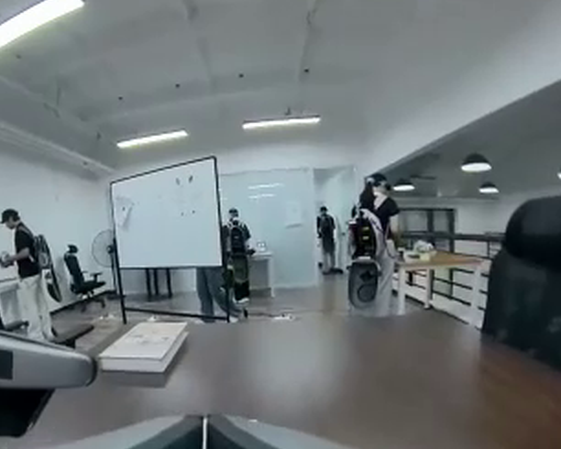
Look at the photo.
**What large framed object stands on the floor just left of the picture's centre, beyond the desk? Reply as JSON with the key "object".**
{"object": "whiteboard"}

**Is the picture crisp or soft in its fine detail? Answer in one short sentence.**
The picture is soft, with blurry fine detail.

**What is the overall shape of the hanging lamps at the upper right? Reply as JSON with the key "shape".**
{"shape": "dome"}

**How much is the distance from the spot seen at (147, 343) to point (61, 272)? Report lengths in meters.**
4.60 m.

